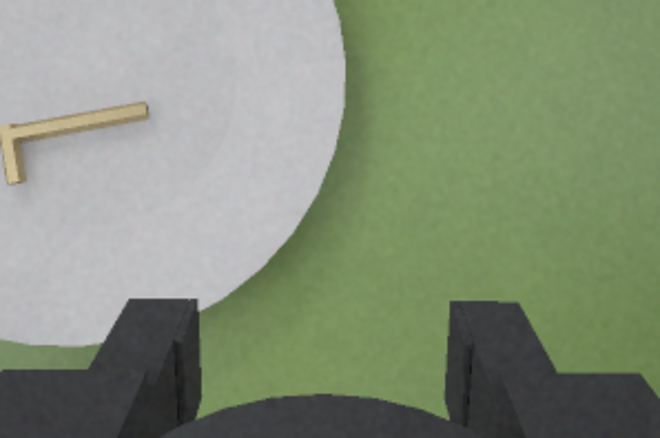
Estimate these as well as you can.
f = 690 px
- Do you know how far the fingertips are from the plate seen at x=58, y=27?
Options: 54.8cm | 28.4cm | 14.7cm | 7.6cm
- 28.4cm
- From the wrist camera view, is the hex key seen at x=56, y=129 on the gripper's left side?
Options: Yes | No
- Yes
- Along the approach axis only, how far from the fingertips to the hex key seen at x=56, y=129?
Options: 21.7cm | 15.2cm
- 21.7cm
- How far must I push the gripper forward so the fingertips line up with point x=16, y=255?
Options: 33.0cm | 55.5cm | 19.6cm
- 19.6cm
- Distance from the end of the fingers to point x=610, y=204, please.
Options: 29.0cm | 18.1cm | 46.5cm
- 29.0cm
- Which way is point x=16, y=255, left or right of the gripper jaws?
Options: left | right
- left
